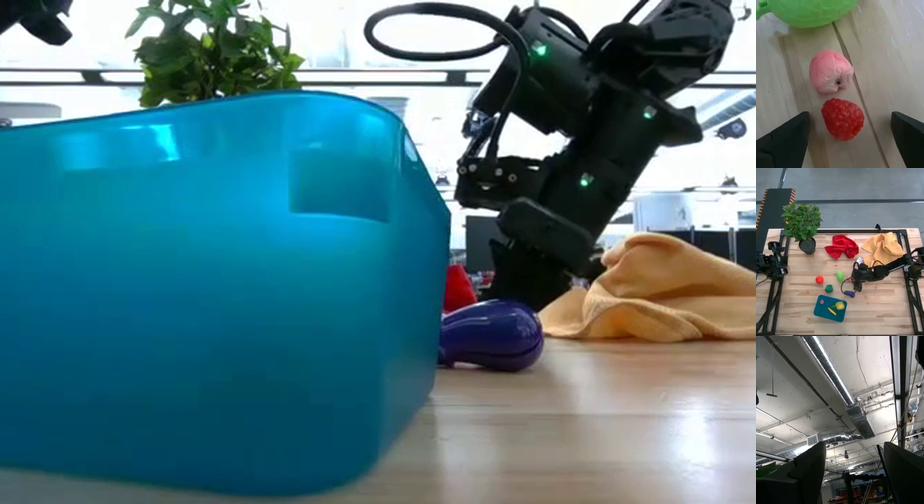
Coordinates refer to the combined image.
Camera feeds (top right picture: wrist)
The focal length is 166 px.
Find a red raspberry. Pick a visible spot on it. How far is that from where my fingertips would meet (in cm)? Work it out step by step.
Where the fingertips would meet: pixel (855, 119), depth ≈ 10.9 cm
Red raspberry: pixel (842, 118), depth ≈ 9.5 cm
Ahead = object depth - fingertip depth = 9.5 - 10.9 = -1.4 cm
Right of the fingertips ≈ -0.8 cm
Down from the fingertips ≈ -0.3 cm
Total distance = √(ahead² + right² + down²) = √((-1.4)² + (-0.8)² + (-0.3)²) = 1.6 cm
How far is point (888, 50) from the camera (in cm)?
12.5
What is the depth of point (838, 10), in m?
0.10
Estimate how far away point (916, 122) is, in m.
0.09
